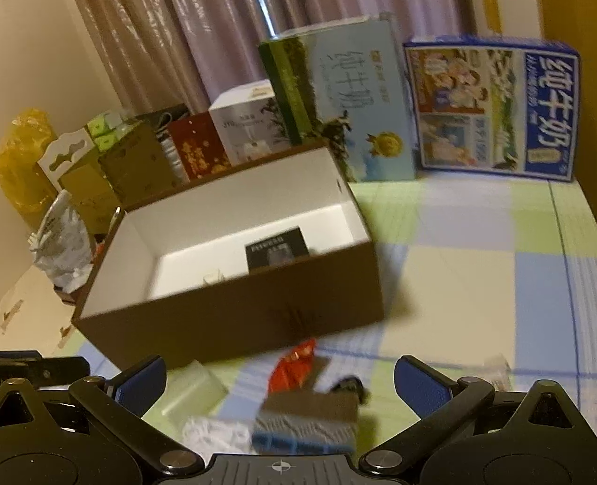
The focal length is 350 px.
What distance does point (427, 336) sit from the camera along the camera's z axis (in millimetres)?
344

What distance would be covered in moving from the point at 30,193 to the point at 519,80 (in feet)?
5.73

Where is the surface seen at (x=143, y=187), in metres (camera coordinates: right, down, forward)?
(-0.621, -0.230, 1.307)

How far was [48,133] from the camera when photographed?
4.102ft

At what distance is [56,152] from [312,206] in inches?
52.72

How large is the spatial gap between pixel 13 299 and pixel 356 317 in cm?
162.6

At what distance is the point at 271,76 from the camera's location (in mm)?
506

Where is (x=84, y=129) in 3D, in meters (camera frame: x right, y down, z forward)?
(-1.004, -0.563, 1.380)

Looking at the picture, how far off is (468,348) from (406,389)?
0.25 m

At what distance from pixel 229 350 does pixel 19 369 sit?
259 millimetres

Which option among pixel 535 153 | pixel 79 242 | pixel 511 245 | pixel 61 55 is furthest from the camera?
pixel 61 55

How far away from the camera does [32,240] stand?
39.08 inches

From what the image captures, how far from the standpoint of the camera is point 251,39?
133.7 cm

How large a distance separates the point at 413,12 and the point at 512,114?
987mm

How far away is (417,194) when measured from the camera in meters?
0.54

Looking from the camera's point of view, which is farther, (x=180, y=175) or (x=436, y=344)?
(x=180, y=175)

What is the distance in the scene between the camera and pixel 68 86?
1.47 meters

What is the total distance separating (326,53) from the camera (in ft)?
1.50

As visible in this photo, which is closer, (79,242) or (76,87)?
(79,242)

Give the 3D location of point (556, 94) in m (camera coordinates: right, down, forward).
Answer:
(0.385, -0.230, 0.382)

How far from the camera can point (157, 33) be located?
137.0cm

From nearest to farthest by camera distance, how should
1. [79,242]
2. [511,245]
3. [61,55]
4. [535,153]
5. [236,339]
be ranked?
[236,339], [511,245], [535,153], [79,242], [61,55]

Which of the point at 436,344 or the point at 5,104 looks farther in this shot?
the point at 5,104
